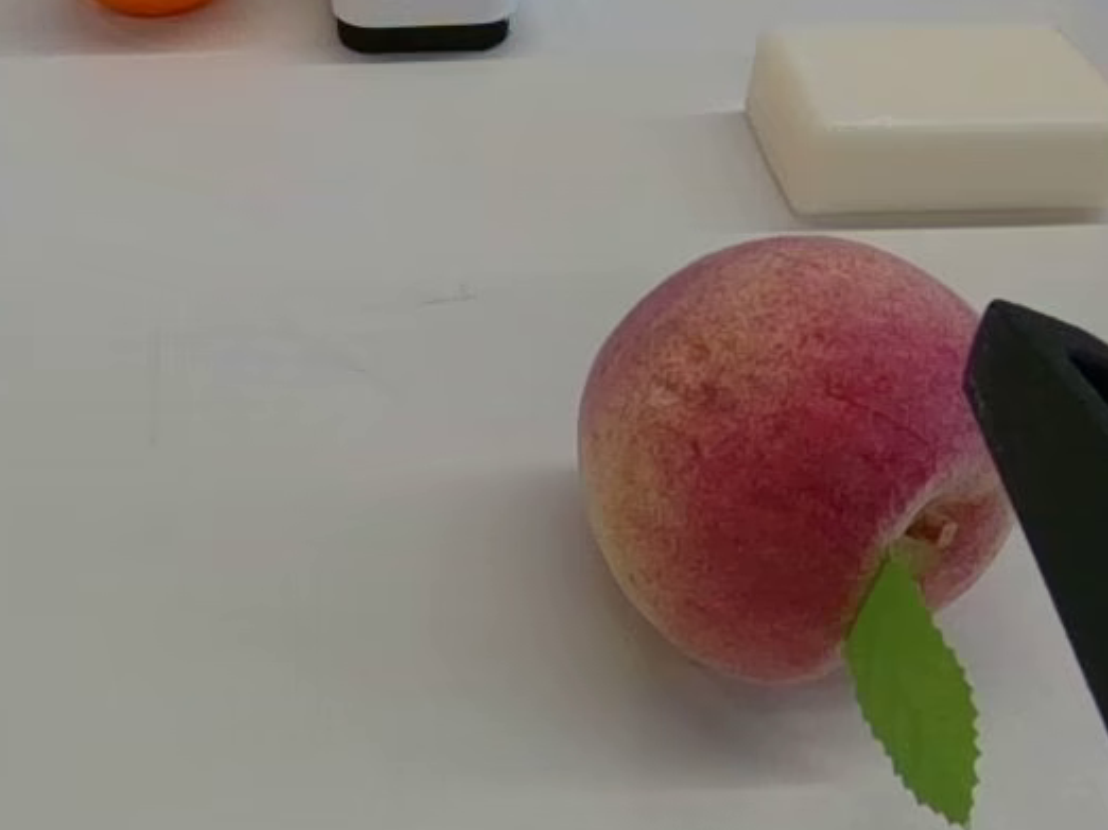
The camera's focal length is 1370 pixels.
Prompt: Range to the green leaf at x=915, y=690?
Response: 196 millimeters

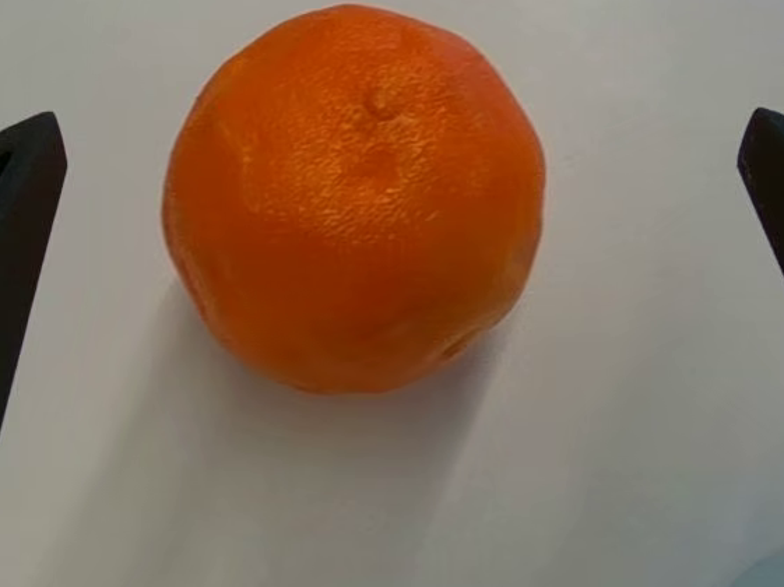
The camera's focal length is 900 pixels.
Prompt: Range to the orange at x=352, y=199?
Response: 149 millimeters

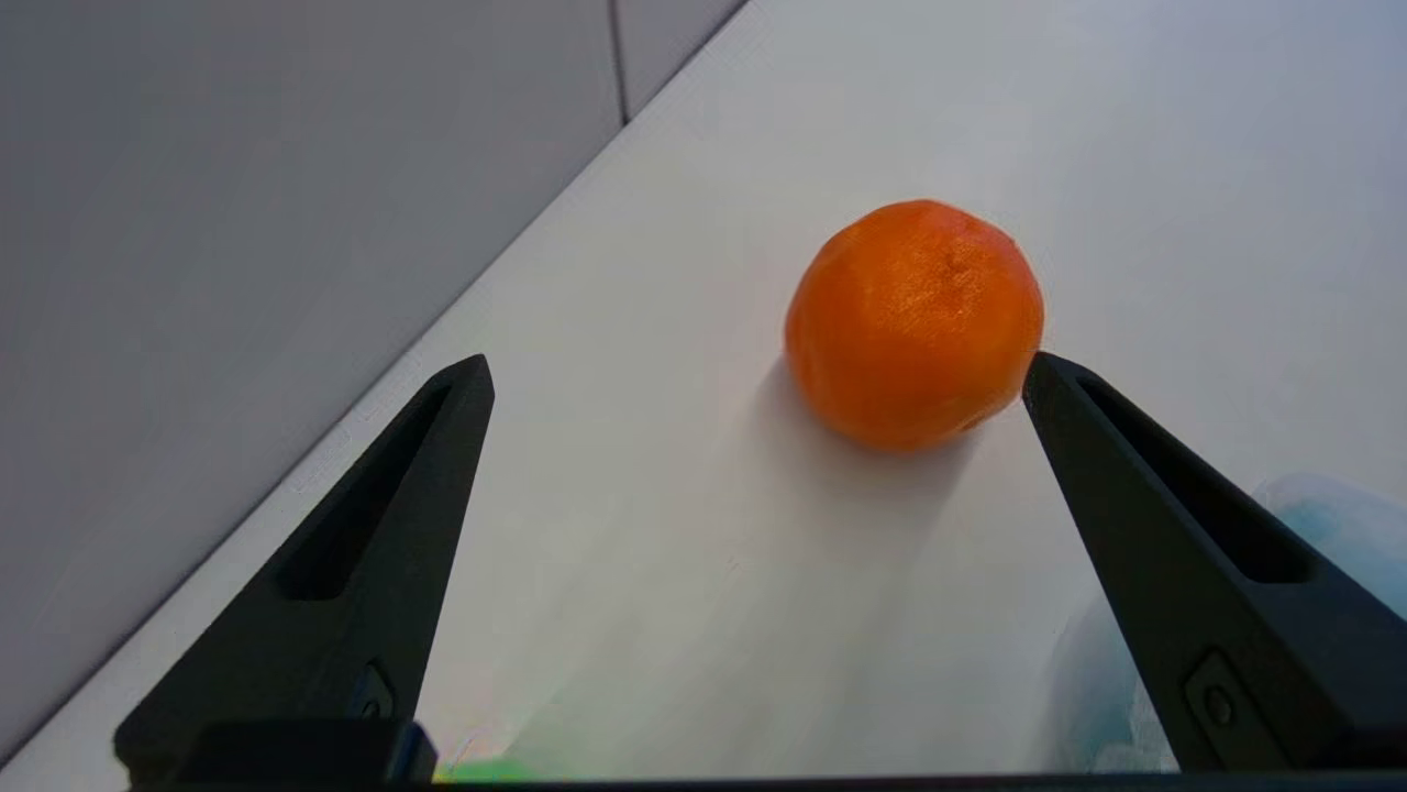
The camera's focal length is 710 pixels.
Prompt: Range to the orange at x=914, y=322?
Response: 191 millimeters

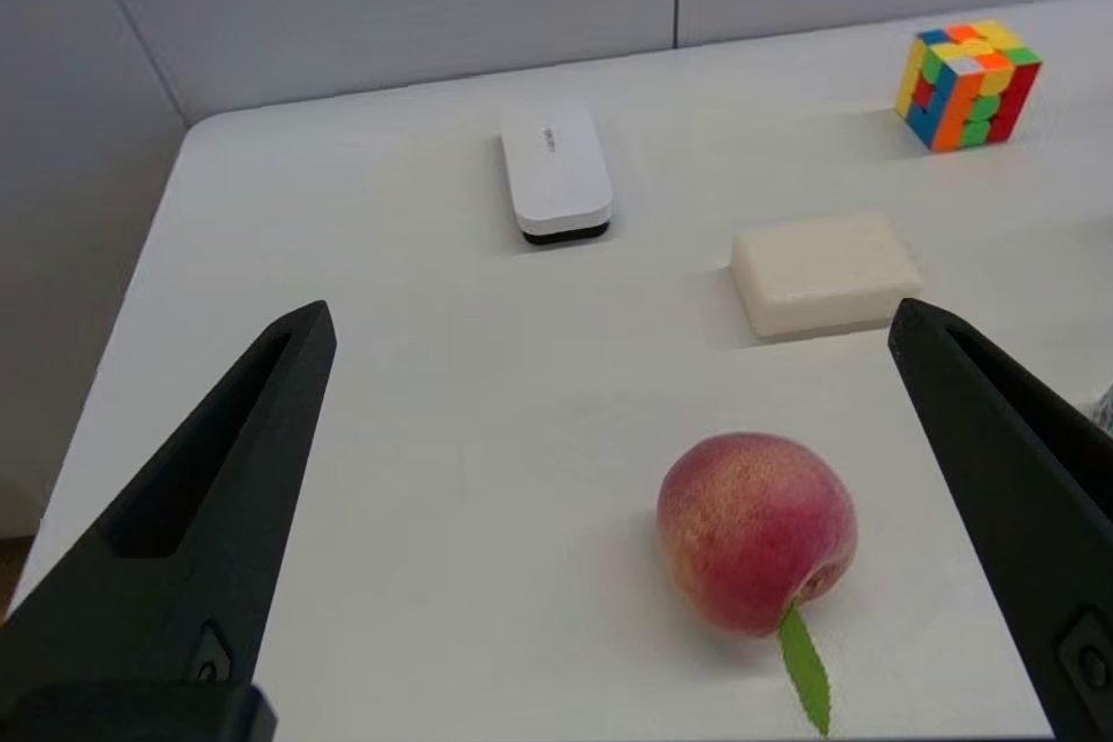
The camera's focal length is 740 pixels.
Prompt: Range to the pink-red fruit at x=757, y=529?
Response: 255 millimeters

